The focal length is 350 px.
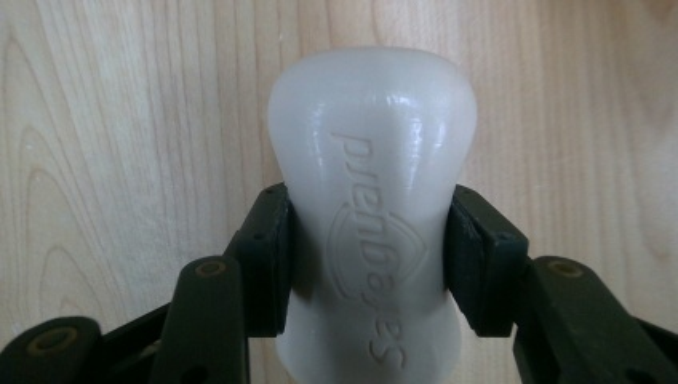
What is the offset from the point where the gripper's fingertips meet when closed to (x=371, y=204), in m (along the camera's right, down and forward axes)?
(-0.001, -0.004, -0.032)

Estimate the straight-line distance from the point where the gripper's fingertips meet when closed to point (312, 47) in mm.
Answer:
59

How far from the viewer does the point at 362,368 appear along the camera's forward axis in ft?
0.274

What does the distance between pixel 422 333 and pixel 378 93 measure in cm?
5.8

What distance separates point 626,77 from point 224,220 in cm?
14.8

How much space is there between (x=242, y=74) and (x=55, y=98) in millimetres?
69

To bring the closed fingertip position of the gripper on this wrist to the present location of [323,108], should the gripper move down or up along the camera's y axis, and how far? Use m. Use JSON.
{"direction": "up", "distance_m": 0.025}

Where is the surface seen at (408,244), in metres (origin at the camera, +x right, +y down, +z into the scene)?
(0.017, 0.012, 0.082)

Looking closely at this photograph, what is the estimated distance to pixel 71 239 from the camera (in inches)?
5.13

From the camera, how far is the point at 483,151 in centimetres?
12.2

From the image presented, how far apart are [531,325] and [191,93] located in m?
0.121

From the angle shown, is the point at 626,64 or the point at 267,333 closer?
the point at 267,333

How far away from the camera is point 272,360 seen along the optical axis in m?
0.130

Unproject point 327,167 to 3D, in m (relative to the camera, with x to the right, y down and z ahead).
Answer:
(-0.003, -0.006, 0.080)

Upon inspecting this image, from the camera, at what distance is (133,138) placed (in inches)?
4.92

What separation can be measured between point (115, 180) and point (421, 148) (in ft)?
0.366

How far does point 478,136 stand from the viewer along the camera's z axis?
0.121m

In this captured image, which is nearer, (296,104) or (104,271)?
(296,104)

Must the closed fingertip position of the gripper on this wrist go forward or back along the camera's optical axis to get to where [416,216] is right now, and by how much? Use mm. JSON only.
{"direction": "back", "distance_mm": 31}

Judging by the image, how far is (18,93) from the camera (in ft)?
0.407

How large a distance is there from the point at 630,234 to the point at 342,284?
0.367ft

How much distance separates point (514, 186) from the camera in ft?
0.403

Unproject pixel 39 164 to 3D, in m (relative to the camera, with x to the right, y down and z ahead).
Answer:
(-0.110, -0.010, 0.127)

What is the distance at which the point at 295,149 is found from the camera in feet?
0.271

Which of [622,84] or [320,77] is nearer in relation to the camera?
[320,77]
